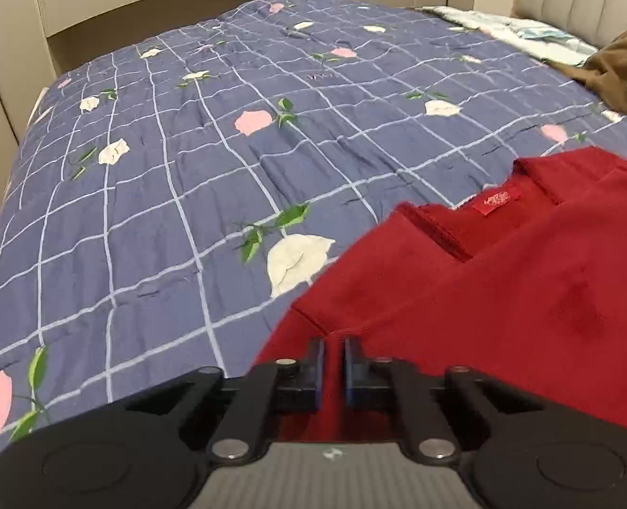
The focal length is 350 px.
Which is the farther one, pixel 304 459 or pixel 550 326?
pixel 550 326

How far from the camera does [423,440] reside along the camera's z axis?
0.194ft

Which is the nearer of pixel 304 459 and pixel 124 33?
pixel 304 459

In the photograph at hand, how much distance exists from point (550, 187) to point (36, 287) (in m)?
0.451

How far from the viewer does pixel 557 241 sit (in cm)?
20.7

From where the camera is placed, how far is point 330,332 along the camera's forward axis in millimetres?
169

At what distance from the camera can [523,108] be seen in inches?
14.86

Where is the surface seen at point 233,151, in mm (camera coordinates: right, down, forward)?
(-76, -96, 318)

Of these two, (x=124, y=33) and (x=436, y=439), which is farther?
(x=124, y=33)

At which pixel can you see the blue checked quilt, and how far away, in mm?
(179, 179), 294 mm

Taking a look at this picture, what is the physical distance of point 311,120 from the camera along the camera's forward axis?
356mm

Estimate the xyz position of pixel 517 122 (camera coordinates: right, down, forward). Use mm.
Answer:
(241, -161, 351)

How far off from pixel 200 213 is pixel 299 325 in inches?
5.35

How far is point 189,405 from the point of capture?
7.3 centimetres

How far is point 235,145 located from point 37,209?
0.225 m

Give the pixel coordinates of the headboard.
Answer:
(615, 4)

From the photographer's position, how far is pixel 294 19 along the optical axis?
2.377 feet

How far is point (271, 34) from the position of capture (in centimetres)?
65.5

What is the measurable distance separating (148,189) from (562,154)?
410mm
